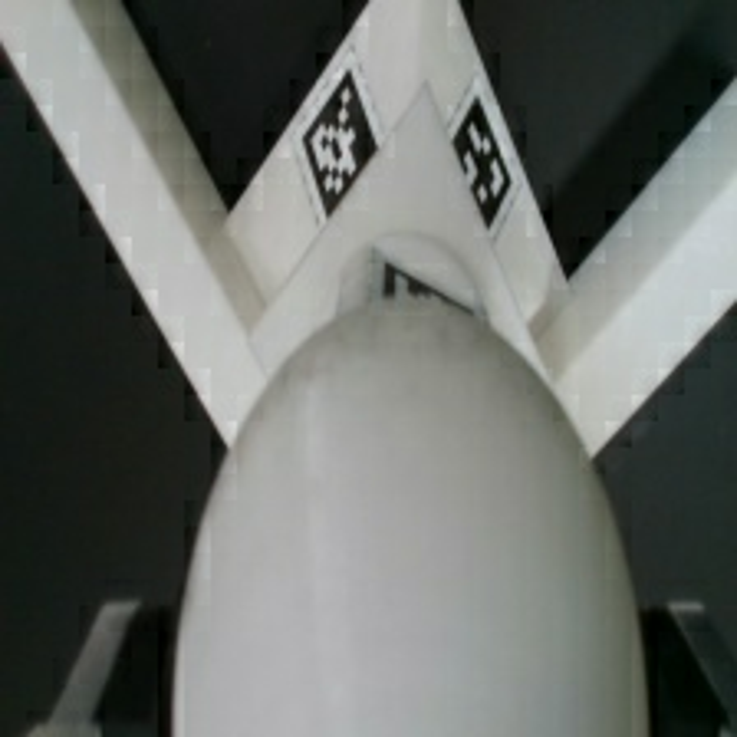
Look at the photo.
Along the camera's viewing axis, the surface at (488, 593) is 0.060 m out.
Taking the surface at (462, 491) as the reference, the surface at (705, 458) is farther away by 0.143 m.
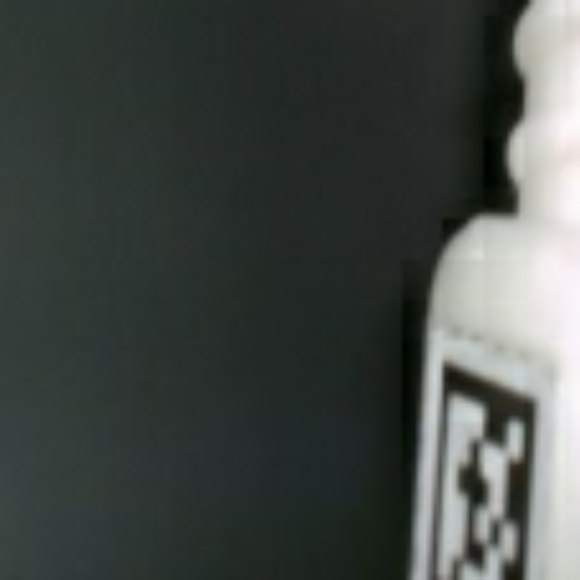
Along the camera's viewing axis, the surface at (73, 353) is 0.148 m out.
